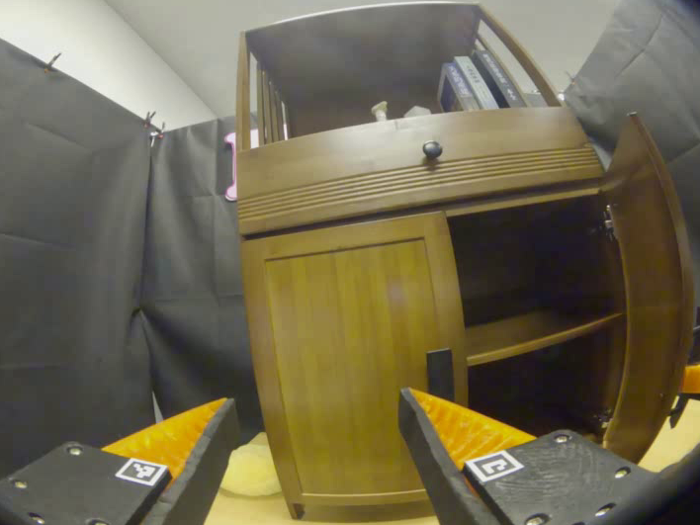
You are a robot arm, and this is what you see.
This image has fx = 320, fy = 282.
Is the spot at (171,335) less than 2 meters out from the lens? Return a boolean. true
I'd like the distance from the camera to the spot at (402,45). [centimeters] 65.0
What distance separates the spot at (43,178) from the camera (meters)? 0.543
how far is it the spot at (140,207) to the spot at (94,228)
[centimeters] 24.0
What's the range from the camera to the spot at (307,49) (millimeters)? 643
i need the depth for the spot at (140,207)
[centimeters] 93.1
